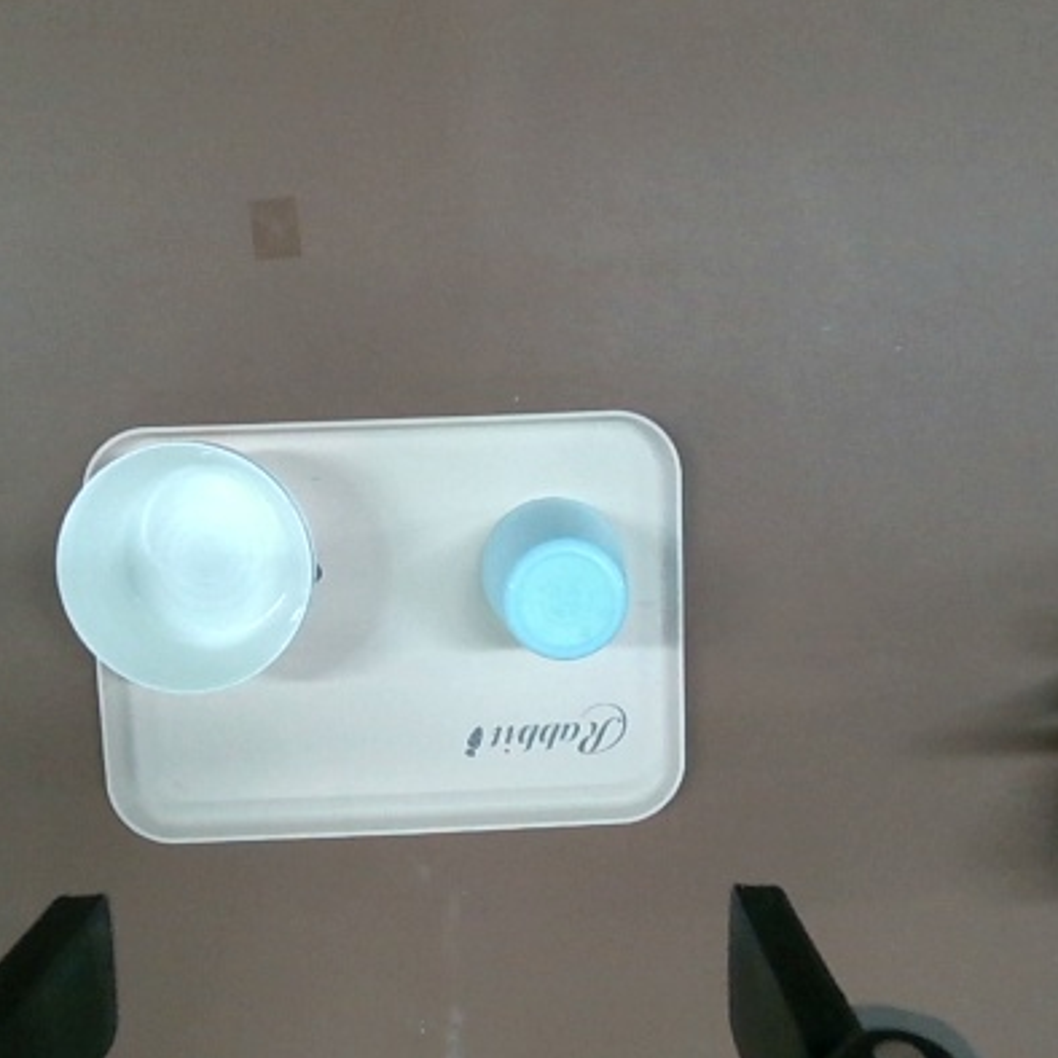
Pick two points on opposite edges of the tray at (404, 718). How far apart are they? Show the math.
Real span ≈ 22.1 cm
Edge pixels: (383, 422), (397, 833)
Span in the image = √((397 − 383)² + (833 − 422)²) = 411 px
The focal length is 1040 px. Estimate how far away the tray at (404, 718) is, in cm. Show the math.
Depth = focal length × real span ÷ span in the image = 1040 × 22.1 ÷ 411 = 55.9 cm
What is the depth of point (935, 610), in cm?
55.9
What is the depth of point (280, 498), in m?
0.492
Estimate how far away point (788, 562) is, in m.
0.553
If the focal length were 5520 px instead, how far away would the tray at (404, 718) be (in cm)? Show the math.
Depth = focal length × real span ÷ span in the image = 5520 × 22.1 ÷ 411 = 296.8 cm
